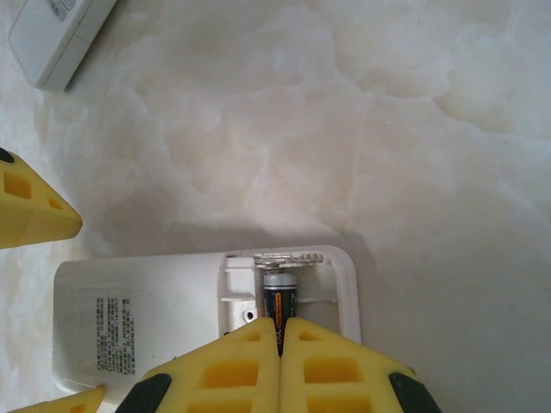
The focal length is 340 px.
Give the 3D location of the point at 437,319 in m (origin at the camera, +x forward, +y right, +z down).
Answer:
(0.086, 0.041, 0.028)

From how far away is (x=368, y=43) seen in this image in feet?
0.338

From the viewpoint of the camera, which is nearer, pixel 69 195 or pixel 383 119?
pixel 383 119

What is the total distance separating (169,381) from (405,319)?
0.061 metres

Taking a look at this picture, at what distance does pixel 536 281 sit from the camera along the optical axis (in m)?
0.077

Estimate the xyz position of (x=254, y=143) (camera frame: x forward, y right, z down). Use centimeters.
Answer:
(12.0, -0.7, -2.4)

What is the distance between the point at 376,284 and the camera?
9.4 centimetres

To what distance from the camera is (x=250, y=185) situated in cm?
11.8

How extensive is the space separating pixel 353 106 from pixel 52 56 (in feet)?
0.502

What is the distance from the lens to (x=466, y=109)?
88 millimetres

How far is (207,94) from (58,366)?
12.3cm

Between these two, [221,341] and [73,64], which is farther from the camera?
[73,64]

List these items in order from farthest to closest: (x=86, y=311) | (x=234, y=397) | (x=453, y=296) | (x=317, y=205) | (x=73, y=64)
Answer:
(x=73, y=64) > (x=86, y=311) > (x=317, y=205) > (x=453, y=296) > (x=234, y=397)

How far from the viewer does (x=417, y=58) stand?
95 mm

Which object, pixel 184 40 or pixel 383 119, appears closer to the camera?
pixel 383 119

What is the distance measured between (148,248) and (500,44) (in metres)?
0.136

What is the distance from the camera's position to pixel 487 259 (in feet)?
0.269

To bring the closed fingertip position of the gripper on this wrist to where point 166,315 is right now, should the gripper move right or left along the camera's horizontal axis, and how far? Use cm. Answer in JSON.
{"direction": "left", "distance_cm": 3.5}

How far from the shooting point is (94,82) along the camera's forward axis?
172 millimetres

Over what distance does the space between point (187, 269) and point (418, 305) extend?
68mm

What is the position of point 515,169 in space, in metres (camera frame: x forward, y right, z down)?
(0.081, 0.058, -0.010)

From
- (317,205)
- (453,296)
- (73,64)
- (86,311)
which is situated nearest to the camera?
(453,296)

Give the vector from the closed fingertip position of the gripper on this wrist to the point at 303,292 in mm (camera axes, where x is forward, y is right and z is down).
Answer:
(11, 8, -10)

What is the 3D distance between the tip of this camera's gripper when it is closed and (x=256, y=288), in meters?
0.015

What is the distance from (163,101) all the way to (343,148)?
0.085m

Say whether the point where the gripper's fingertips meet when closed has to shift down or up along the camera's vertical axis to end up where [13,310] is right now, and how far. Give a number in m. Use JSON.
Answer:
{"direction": "down", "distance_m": 0.020}

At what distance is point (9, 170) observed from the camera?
0.421 feet
